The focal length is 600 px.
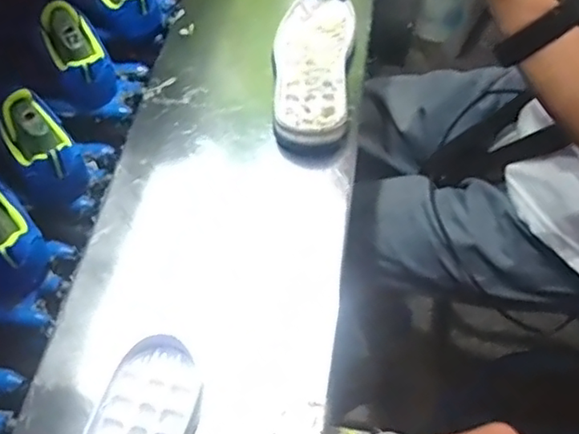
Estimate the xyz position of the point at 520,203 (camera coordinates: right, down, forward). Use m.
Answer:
(0.249, -0.013, 0.681)

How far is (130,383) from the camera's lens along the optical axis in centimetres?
45.7

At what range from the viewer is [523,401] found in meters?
1.075

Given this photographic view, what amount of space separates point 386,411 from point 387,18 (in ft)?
2.179

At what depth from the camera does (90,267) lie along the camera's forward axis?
0.537 meters

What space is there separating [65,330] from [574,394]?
92.3 centimetres

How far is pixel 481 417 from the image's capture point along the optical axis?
1.046 meters

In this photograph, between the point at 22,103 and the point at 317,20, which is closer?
the point at 22,103

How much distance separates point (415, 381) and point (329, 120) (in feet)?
2.021

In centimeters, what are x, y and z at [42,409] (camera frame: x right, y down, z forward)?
(-20.0, 15.5, 45.9)

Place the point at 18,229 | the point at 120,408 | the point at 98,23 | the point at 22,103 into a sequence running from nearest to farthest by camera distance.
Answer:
the point at 120,408 < the point at 18,229 < the point at 22,103 < the point at 98,23

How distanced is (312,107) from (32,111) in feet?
0.921

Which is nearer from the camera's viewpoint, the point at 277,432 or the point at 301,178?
the point at 277,432

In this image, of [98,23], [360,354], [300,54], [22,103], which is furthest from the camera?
[360,354]

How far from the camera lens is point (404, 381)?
1.067 metres

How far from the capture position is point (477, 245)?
70.0 cm

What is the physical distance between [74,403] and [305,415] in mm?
190

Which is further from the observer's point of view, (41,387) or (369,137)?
(369,137)

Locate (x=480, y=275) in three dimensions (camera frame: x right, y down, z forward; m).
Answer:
(0.220, 0.069, 0.719)

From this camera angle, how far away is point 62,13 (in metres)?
0.667

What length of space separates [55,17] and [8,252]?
299 mm

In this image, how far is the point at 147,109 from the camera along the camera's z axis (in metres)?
0.657

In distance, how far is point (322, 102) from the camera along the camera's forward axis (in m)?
0.635
